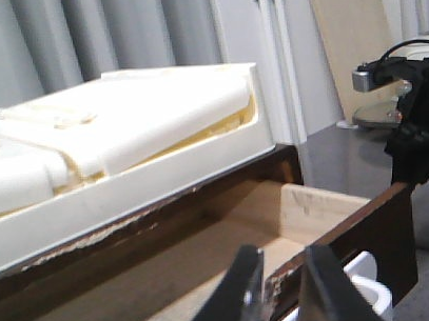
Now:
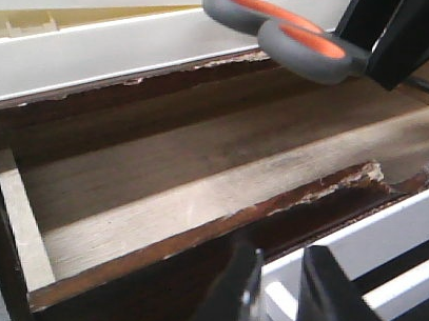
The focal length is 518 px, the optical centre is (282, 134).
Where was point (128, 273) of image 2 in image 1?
out of view
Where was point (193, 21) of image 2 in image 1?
[15, 224]
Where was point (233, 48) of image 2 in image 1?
[64, 238]
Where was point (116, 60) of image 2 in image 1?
out of view
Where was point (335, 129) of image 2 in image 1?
[193, 284]
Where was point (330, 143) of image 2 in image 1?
[188, 300]
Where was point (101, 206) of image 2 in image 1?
out of view
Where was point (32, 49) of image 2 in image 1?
out of view
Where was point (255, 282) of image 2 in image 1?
on the gripper
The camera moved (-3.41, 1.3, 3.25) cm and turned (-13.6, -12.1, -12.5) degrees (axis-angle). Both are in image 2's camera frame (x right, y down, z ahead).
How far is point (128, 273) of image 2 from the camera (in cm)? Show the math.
Same point in image 1: out of view, so can't triangulate
Estimated depth: about 16.5 cm
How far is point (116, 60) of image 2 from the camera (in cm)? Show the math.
Same point in image 1: out of view, so can't triangulate
Estimated depth: about 26.4 cm
